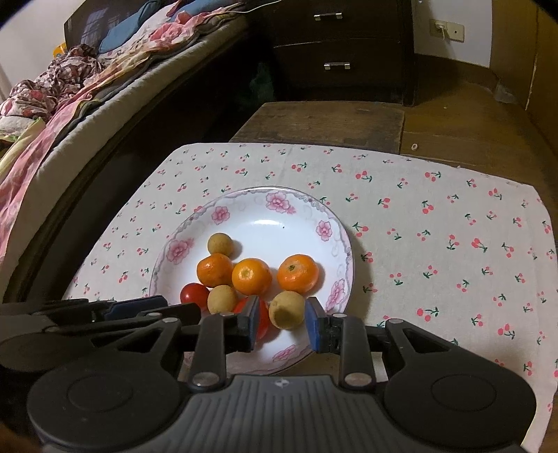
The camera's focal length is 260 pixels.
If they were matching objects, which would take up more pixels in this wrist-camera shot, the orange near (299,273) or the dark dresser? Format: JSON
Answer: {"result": "the orange"}
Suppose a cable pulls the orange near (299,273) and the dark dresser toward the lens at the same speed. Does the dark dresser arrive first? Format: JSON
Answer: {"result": "no"}
